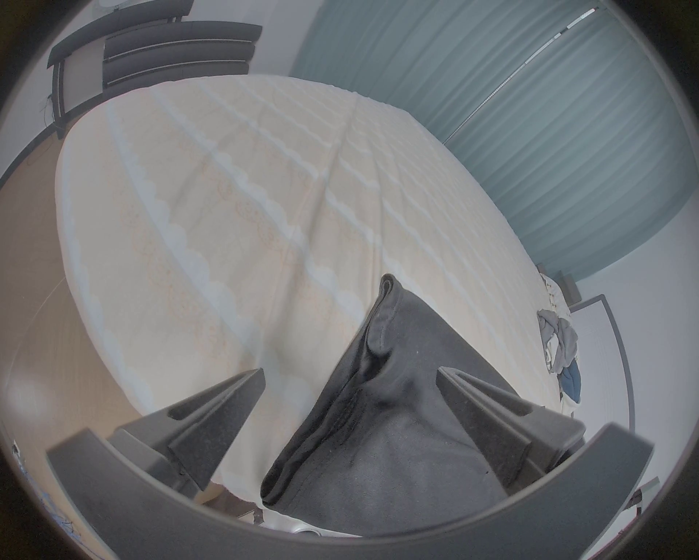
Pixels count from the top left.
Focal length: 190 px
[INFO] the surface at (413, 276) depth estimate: 0.20 m.
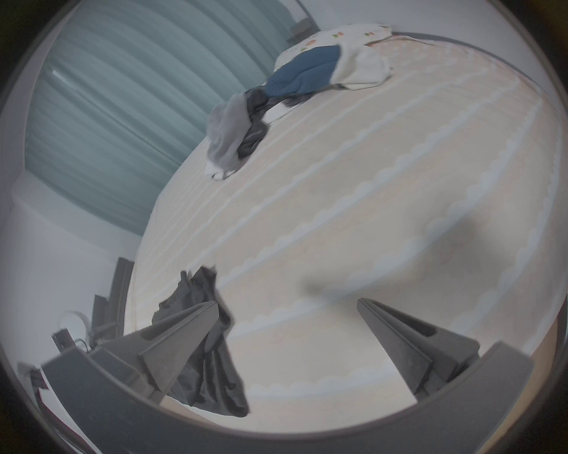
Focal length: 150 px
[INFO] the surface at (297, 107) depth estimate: 0.32 m.
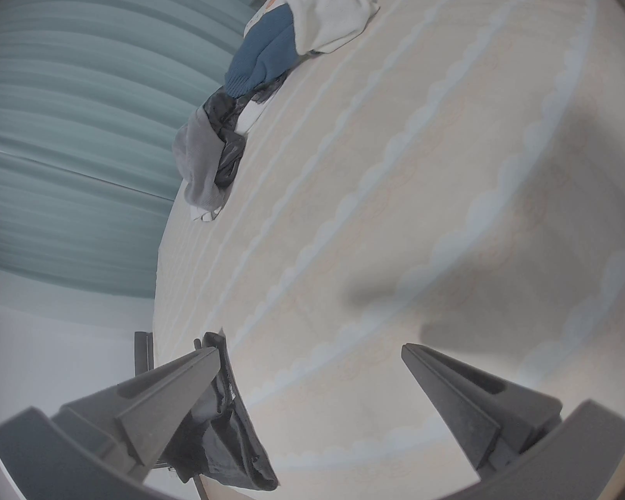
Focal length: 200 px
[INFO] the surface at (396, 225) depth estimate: 0.12 m.
